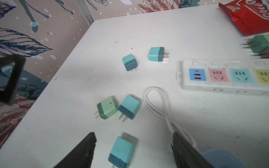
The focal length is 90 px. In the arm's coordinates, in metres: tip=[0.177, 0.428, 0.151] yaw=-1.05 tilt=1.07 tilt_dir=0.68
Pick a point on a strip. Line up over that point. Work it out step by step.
Strip: pixel (196, 86)
Spot straight below the gripper: (151, 142)
Offset right in the image ~ 0.120 m
Offset up in the image ~ 0.105 m
Image right, in the arm's axes = (cos(yaw), sin(yaw)) = (cos(-1.05), sin(-1.05)) = (0.498, -0.867)
Image up, in the arm's axes = (-sin(yaw), cos(yaw)) = (0.867, 0.498)
Move = offset right * image right + offset up * image up = 0.120 * (0.498, -0.867) + 0.105 * (0.867, 0.498) = (0.151, -0.052) m
Goal = tip + move = (0.177, 0.428) + (0.151, -0.052) = (0.328, 0.376) m
Length of the move = sqrt(0.151**2 + (-0.052)**2) = 0.160 m
Lined up to begin with (within 0.02 m)? 0.160 >= 0.02, so no
